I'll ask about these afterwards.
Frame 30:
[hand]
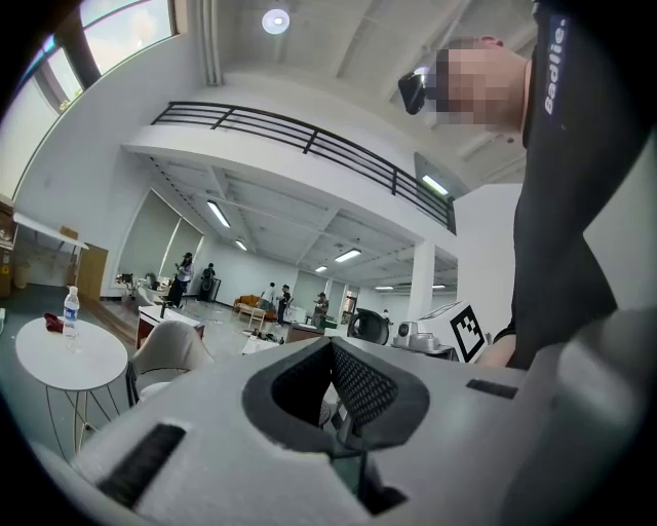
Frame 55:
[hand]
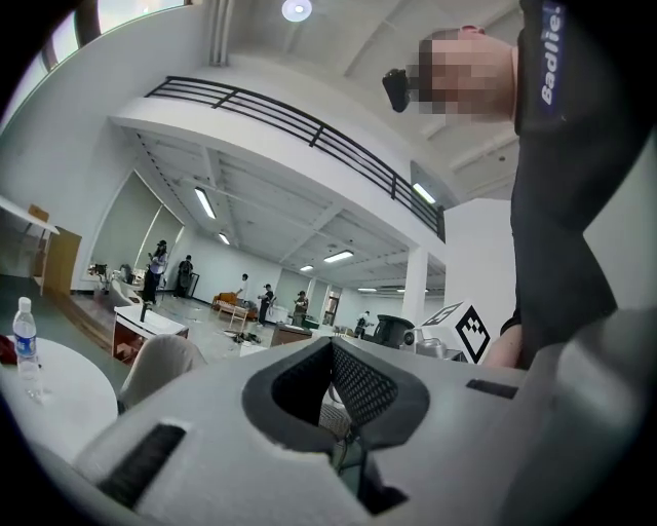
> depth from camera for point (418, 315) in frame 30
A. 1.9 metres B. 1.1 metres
A
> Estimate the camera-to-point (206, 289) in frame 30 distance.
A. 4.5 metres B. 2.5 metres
A
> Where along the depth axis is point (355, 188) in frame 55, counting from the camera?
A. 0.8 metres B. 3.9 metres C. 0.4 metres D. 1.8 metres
D
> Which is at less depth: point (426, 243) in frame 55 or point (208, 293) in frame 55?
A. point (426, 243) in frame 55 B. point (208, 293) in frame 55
A
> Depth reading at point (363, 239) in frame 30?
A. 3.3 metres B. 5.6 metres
A
